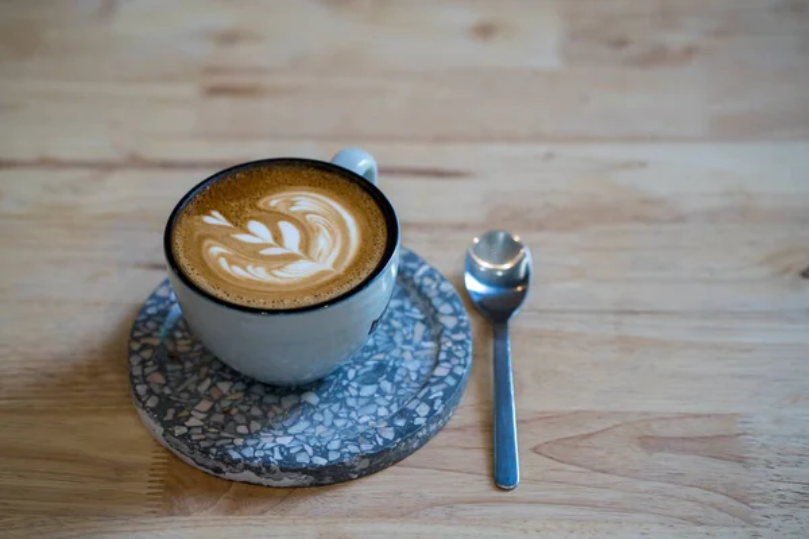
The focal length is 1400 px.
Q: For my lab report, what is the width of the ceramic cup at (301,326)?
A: 82 mm.
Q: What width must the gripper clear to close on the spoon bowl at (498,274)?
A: 28 mm.
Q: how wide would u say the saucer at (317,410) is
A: 125 mm.
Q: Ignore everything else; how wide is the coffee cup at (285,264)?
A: 87 mm.
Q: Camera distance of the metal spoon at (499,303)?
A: 585 mm.
